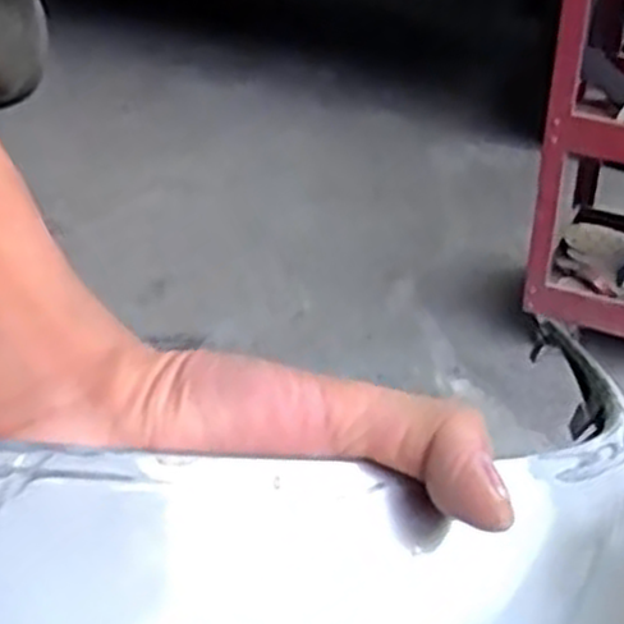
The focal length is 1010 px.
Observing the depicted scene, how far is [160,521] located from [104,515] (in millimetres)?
12

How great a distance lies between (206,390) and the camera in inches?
9.40

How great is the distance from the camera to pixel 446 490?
23.4 centimetres

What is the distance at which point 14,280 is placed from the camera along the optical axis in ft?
0.82

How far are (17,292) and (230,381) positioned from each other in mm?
55

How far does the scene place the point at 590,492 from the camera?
27.7 centimetres

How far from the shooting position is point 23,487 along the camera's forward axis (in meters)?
0.21

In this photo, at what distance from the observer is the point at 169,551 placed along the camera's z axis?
8.51 inches

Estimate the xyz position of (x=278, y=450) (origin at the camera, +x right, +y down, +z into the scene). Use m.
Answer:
(-0.007, 0.032, 0.237)

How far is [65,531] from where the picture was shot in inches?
8.33

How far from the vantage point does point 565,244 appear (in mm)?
1858

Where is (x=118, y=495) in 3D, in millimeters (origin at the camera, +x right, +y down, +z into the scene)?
(-40, 39, 217)

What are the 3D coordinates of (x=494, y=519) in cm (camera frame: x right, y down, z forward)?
(4.2, 4.8, 22.8)

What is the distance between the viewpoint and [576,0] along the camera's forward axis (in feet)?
4.47
